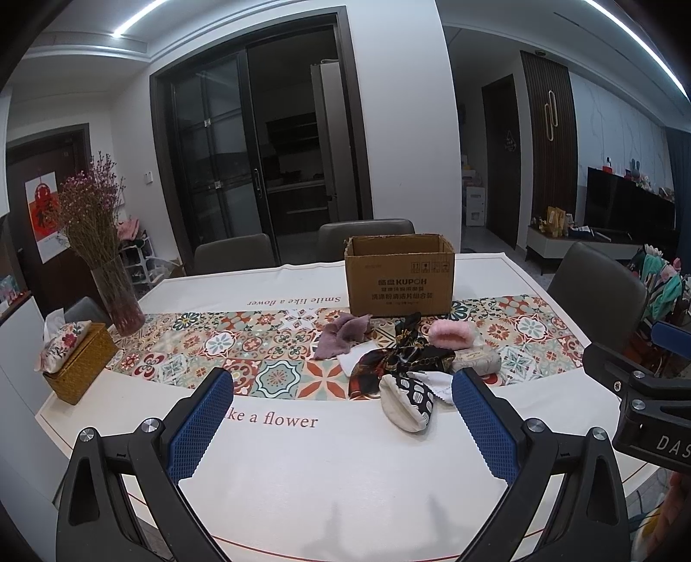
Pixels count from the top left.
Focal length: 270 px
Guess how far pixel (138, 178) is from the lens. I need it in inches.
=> Its depth is about 61.3 inches.
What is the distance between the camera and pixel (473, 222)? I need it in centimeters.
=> The depth is 347.5 centimeters.
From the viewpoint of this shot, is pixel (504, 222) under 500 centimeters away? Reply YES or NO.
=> YES
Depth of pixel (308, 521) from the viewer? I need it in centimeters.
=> Estimated at 23.8 centimeters.
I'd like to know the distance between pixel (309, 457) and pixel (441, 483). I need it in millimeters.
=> 186 millimeters or so.
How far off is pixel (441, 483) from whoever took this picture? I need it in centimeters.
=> I'd estimate 26.2 centimeters.
